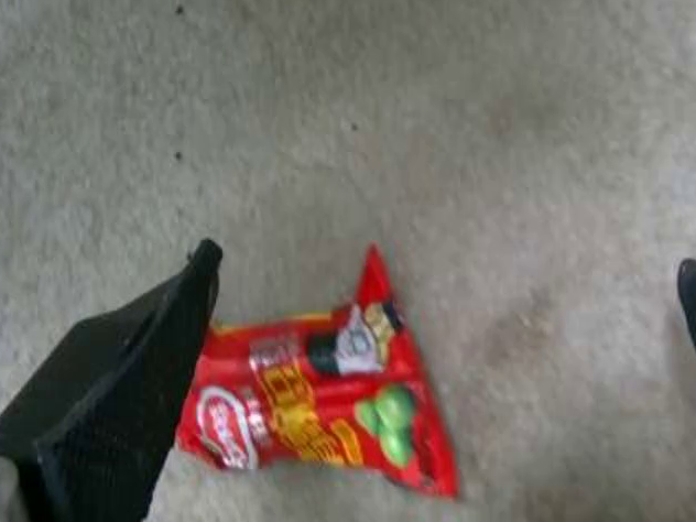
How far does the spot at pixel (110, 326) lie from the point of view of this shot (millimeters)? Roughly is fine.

98

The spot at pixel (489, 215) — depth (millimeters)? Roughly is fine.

163

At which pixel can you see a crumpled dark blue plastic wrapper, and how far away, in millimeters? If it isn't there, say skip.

skip

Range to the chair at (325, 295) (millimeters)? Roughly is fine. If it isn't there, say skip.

skip

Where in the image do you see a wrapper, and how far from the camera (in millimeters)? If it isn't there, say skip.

(319, 404), 149 mm

